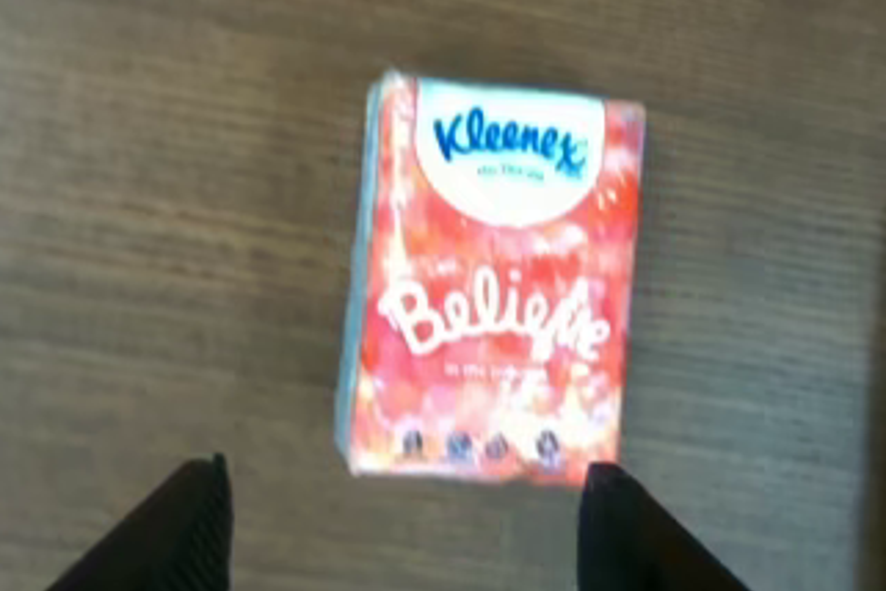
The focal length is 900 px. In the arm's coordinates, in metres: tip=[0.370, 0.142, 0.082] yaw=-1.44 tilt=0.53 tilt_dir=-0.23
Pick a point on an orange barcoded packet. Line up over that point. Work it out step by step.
Orange barcoded packet: pixel (481, 382)
Going straight down, the gripper lands at: (312, 368)
Offset right in the image: about 0.026 m
Offset up in the image: about 0.002 m
Image right, in the arm's axes = (cos(yaw), sin(yaw)) = (cos(-1.44), sin(-1.44)) = (0.130, -0.991)
Image up, in the arm's axes = (-sin(yaw), cos(yaw)) = (0.991, 0.130)
Move = offset right * image right + offset up * image up = 0.026 * (0.130, -0.991) + 0.002 * (0.991, 0.130) = (0.005, -0.026) m
Target = tip + move = (0.370, 0.142) + (0.005, -0.026) = (0.375, 0.116) m
Distance to move = sqrt(0.005^2 + (-0.026)^2) = 0.026 m
Lined up before moving (within 0.02 m)? 0.026 >= 0.02, so no
